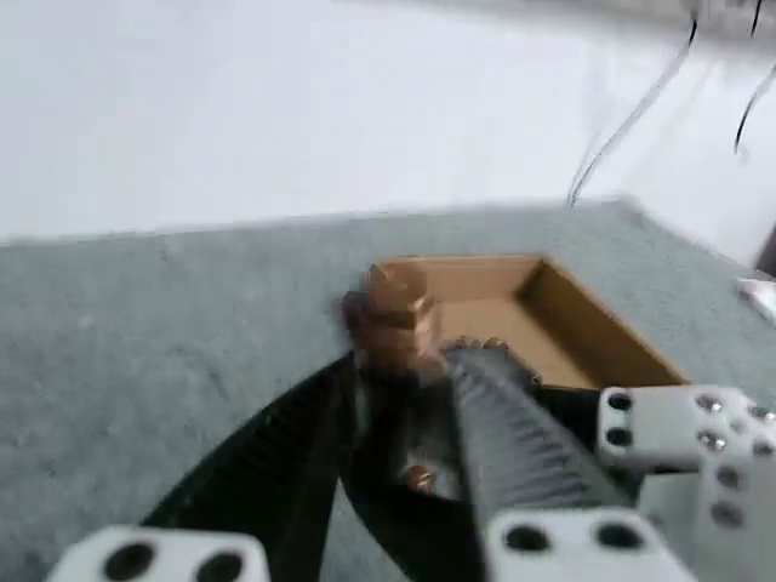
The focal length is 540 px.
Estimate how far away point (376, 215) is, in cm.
55.0
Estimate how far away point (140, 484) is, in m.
0.250
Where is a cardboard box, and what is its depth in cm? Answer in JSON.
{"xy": [521, 300], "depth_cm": 45.1}
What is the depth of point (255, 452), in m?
0.098
